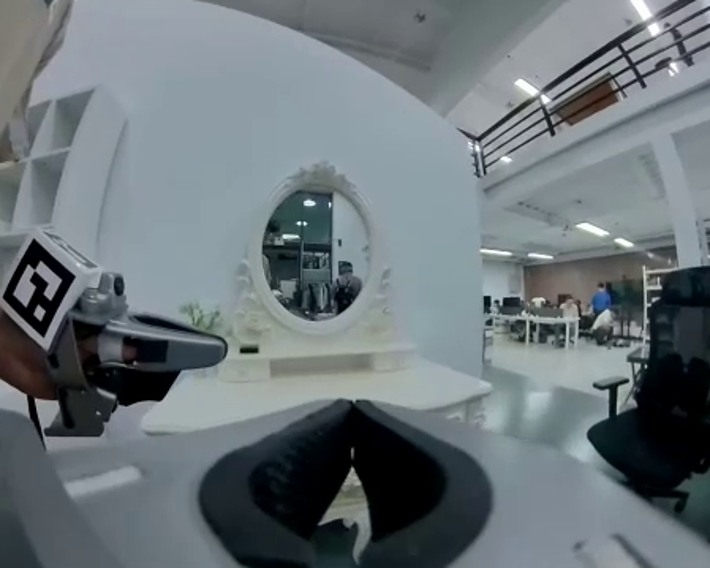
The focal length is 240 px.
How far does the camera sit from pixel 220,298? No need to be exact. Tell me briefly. 882 mm, roughly.
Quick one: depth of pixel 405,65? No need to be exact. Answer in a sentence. I'd say 3883 mm.
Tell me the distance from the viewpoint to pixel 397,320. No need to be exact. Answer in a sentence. The depth is 1099 mm.
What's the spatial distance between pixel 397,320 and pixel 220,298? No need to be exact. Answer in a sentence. That's roughly 778 mm.
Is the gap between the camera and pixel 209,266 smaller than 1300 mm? yep
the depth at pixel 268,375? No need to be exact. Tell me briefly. Looks like 778 mm.
